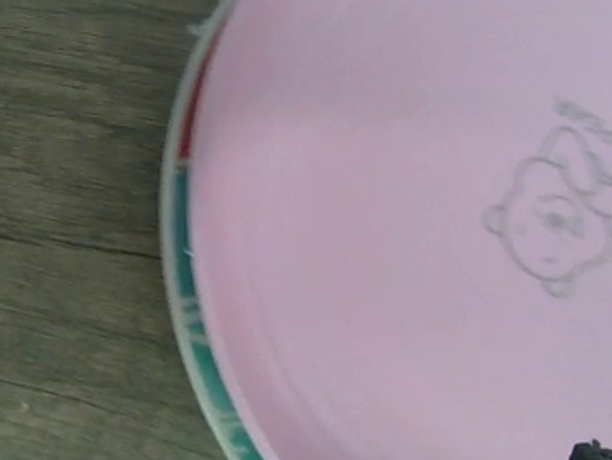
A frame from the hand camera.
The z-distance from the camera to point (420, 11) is 18 cm.
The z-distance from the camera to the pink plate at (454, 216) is 18 cm.
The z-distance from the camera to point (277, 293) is 17 cm.
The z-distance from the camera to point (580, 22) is 20 cm.
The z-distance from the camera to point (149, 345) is 19 cm.
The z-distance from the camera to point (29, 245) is 19 cm.
